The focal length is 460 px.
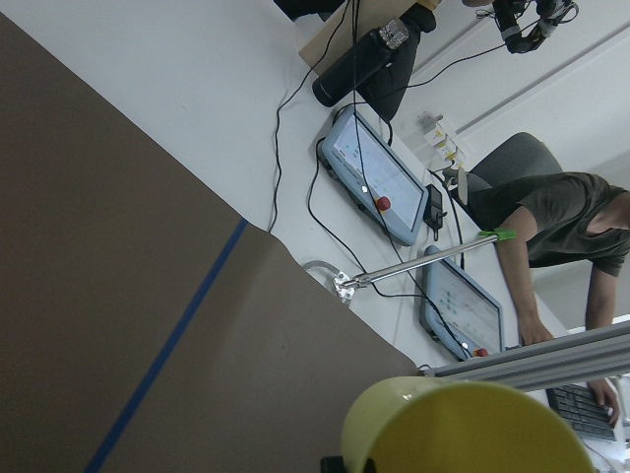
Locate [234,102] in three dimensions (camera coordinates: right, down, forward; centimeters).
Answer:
(-14.4, -24.2, 81.4)

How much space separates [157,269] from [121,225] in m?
0.056

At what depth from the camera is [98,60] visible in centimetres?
64.6

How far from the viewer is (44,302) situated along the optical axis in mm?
379

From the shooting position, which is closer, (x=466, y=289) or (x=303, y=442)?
(x=303, y=442)

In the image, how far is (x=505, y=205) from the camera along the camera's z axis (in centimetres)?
160.8

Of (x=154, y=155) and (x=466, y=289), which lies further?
(x=466, y=289)

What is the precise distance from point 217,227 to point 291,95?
0.505m

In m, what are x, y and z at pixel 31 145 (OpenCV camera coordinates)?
(-0.264, -0.087, 0.425)

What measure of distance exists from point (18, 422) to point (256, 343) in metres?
0.233

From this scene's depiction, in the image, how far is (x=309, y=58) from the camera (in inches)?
40.20

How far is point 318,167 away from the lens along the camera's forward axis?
0.909 metres

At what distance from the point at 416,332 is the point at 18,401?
0.722m

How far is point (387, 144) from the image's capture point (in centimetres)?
108.4

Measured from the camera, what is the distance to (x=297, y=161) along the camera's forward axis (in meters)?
0.873

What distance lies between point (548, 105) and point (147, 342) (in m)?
2.380

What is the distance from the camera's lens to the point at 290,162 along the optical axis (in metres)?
0.857

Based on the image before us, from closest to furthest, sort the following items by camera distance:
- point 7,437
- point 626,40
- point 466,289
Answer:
point 7,437
point 466,289
point 626,40

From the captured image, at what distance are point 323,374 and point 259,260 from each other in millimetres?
160

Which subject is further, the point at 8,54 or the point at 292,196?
the point at 292,196

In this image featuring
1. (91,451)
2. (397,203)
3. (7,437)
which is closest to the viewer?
(7,437)

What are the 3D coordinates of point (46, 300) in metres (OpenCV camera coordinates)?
(-0.224, 0.051, 0.380)

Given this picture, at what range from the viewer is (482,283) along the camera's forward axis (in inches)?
48.06
